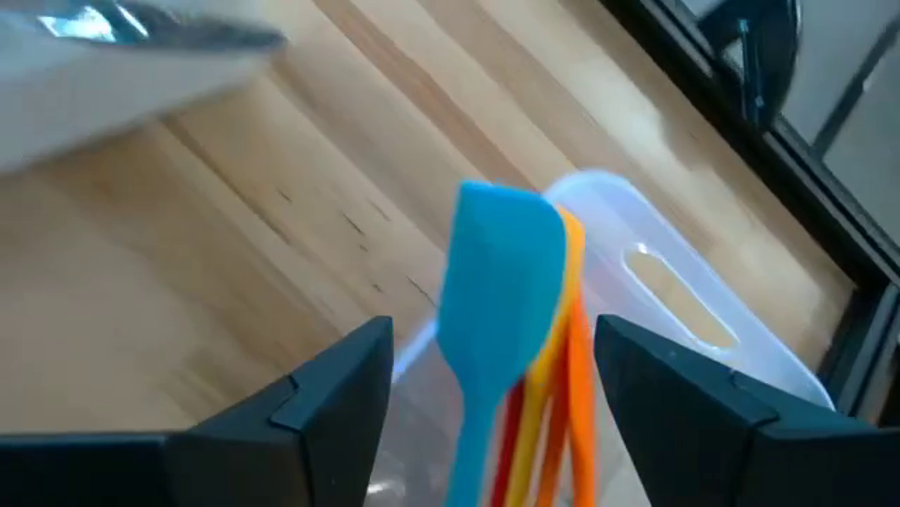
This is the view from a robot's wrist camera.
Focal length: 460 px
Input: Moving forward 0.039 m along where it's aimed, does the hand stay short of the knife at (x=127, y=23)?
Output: yes
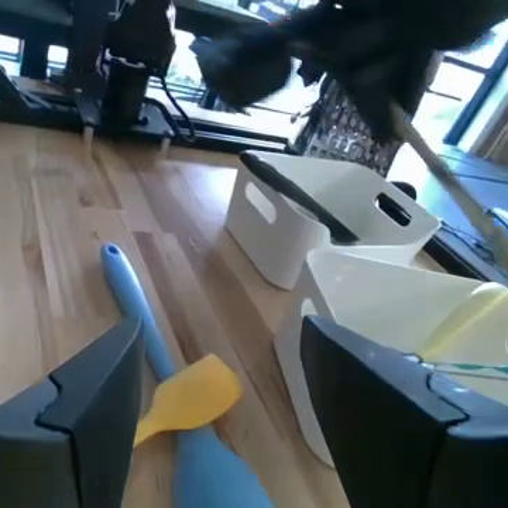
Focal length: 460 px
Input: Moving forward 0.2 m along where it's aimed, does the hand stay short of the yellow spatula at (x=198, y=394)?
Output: no
